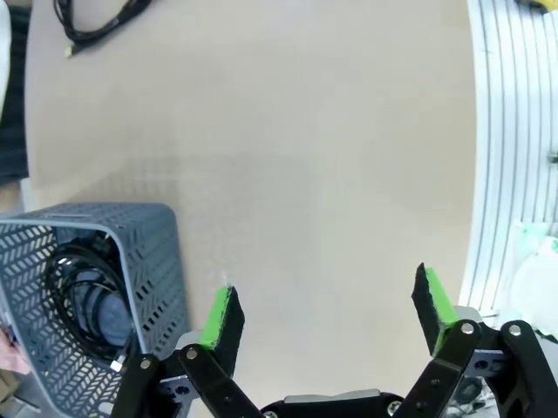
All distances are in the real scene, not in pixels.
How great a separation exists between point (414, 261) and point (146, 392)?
0.33 meters

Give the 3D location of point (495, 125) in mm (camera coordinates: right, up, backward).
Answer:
(350, 143, -416)

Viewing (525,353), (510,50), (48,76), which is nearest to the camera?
(525,353)

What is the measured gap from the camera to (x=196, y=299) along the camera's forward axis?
378 millimetres

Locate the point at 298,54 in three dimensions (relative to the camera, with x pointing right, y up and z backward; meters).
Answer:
(0.019, 0.165, -0.298)

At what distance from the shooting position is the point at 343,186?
0.33 metres

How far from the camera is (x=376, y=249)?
0.34 m

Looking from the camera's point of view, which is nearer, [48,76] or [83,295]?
[48,76]

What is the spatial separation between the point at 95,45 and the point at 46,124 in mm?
132

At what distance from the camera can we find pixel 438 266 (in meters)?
0.34

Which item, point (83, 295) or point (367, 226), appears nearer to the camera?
point (367, 226)

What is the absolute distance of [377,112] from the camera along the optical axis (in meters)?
0.30

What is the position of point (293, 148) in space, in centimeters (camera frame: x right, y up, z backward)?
(1.4, 6.8, -32.3)

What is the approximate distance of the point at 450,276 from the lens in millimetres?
341

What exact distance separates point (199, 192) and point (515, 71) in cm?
53.5

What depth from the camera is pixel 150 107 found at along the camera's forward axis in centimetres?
32.5

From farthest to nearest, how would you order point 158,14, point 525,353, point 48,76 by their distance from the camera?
point 48,76 → point 158,14 → point 525,353

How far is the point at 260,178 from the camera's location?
1.095ft

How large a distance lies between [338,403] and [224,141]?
0.969 ft

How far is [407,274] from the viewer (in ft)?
1.13

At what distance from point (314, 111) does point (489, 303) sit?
1.602ft

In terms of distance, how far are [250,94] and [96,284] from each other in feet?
1.02

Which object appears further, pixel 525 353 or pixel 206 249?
pixel 206 249
